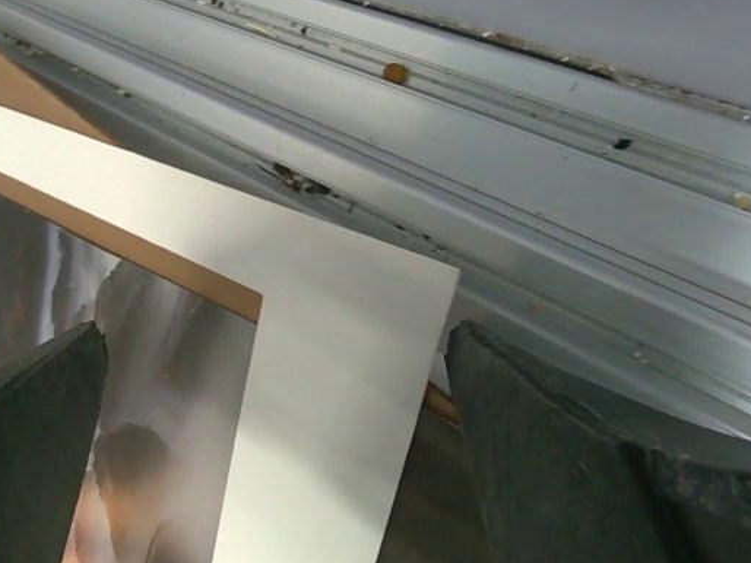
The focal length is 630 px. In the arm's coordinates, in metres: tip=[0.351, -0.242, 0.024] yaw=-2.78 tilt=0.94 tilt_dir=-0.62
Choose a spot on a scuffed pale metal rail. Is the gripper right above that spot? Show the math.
Scuffed pale metal rail: at (665, 237)
Going straight down, the gripper lands at: (319, 309)
Gap right in the picture ≈ 0.070 m
Gap up in the picture ≈ 0.018 m
Picture right, in the arm's axes = (cos(yaw), sin(yaw)) = (cos(-2.78), sin(-2.78)) = (-0.935, -0.354)
Picture up, in the arm's axes = (-sin(yaw), cos(yaw)) = (0.354, -0.935)
Move = gap right × picture right + gap up × picture up = 0.070 × (-0.935, -0.354) + 0.018 × (0.354, -0.935) = (-0.059, -0.042) m
Target = tip + move = (0.351, -0.242) + (-0.059, -0.042) = (0.292, -0.284) m
Length of the move = √((-0.059)² + (-0.042)²) = 0.072 m
Lined up (within 0.02 m)? 0.072 ≥ 0.02, so no
